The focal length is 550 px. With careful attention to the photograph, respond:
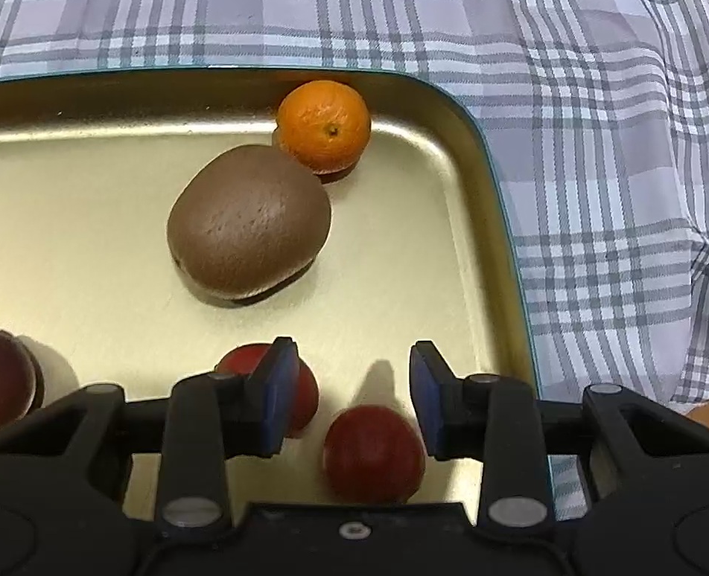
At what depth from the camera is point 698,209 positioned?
253 millimetres

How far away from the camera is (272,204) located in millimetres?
184

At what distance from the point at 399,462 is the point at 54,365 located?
0.137 meters

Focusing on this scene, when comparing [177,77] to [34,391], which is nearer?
[34,391]

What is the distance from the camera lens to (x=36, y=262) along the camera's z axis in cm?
20.5

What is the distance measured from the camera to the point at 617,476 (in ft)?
0.221

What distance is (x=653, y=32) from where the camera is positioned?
10.08 inches

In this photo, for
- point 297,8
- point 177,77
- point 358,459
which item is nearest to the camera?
point 358,459

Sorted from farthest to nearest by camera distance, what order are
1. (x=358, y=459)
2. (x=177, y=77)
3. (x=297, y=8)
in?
(x=297, y=8)
(x=177, y=77)
(x=358, y=459)

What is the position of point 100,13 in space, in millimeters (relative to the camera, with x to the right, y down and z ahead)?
(-118, -123, 214)

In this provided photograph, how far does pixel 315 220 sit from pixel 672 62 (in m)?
0.235

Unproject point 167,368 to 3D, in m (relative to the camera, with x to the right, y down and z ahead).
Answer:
(-0.072, 0.032, 0.207)

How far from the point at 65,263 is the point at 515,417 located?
192mm

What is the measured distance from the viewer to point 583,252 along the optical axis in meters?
0.245

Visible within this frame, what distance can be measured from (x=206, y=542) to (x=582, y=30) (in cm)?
29.0

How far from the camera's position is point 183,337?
0.690 feet

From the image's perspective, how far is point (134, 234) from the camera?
0.216m

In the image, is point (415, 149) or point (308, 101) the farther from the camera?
point (415, 149)

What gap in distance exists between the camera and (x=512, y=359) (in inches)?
7.96

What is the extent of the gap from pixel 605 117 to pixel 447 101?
90mm

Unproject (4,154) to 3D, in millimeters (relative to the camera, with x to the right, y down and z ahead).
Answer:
(-159, -56, 211)

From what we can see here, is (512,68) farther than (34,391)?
Yes

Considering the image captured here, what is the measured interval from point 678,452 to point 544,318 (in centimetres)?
17.4
